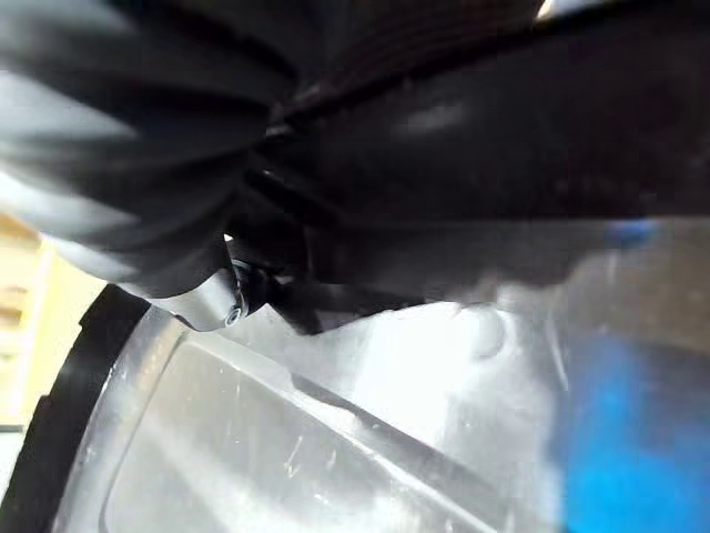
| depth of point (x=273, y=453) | 12.7 cm |
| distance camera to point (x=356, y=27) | 5.8 cm |
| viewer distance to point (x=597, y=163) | 9.3 cm |
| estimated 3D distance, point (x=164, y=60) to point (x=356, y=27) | 3.2 cm |
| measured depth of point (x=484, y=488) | 9.8 cm |
